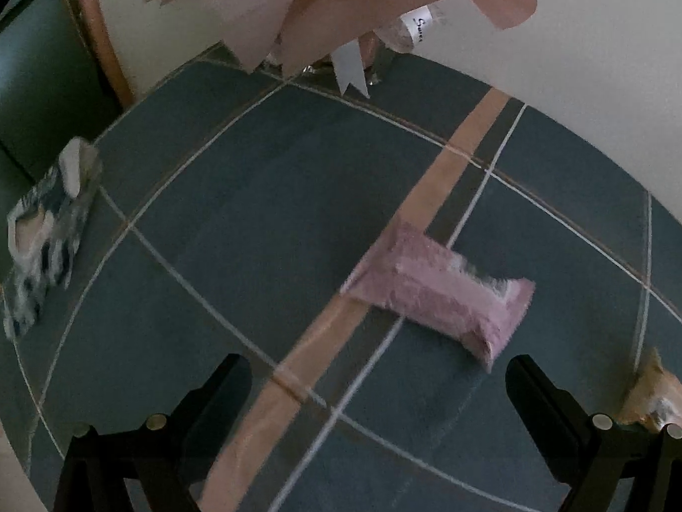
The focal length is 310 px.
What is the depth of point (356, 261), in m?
0.206
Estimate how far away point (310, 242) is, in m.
0.210
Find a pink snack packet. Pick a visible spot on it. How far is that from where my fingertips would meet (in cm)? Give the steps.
Where the fingertips would meet: at (376, 349), depth: about 13.1 cm
Pink snack packet: at (406, 274), depth: about 17.0 cm
Ahead = object depth - fingertip depth = 17.0 - 13.1 = 3.9 cm
Right of the fingertips: about 1.7 cm
Down from the fingertips: about -3.2 cm
Distance = sqrt(ahead^2 + right^2 + down^2) = sqrt(3.9^2 + 1.7^2 + (-3.2)^2) = 5.3 cm
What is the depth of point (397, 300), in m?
0.174
